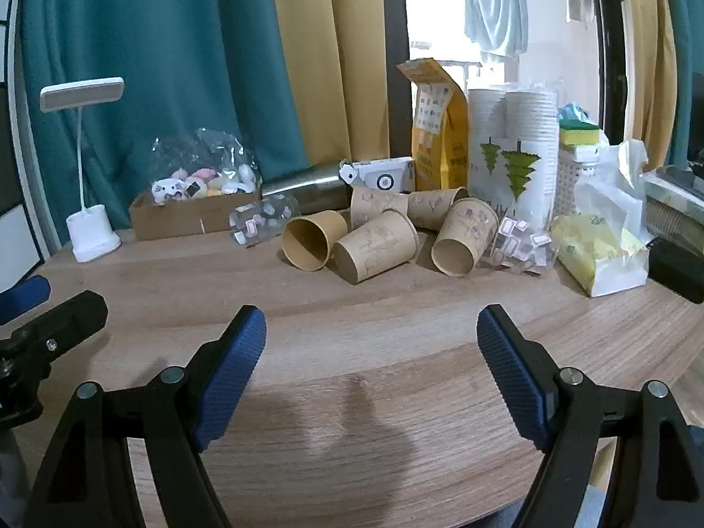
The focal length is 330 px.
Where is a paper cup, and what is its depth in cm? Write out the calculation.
Pixel: (309, 239)
Edge pixels: (292, 263), (328, 211)
Size in pixels = sqrt((328 - 292)**2 + (263 - 211)**2) = 63 px
Physical size ~ 8.7 cm
Distance from the camera = focal length * physical size / size in pixels = 330 * 8.7 / 63 = 45.6 cm
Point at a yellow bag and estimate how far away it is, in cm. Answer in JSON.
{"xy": [440, 130], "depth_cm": 49.2}
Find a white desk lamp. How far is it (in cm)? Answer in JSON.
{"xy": [91, 234], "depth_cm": 45.5}
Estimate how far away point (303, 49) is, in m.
0.505
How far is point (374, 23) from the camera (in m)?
0.522
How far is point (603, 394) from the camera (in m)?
0.061
